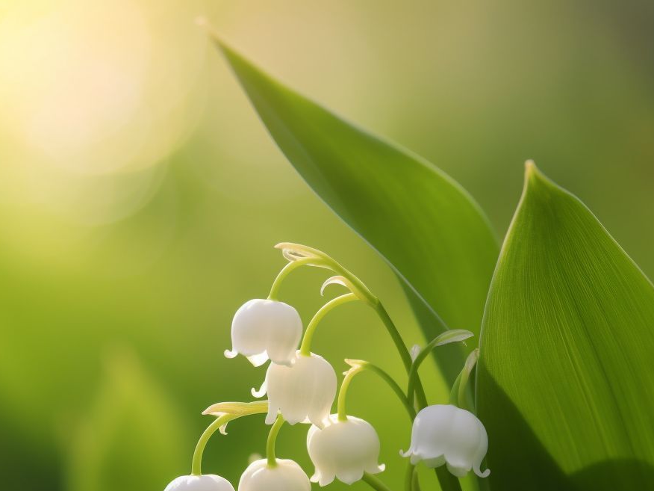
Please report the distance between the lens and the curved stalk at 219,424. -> roughly 11.6 centimeters
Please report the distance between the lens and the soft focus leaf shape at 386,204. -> roughly 12.3 centimeters
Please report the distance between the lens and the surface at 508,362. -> roughly 11.1 centimeters
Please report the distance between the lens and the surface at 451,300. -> roughly 12.7 centimeters
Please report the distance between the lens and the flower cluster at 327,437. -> roughly 11.1 centimeters
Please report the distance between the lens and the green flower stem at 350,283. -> roughly 11.2 centimeters
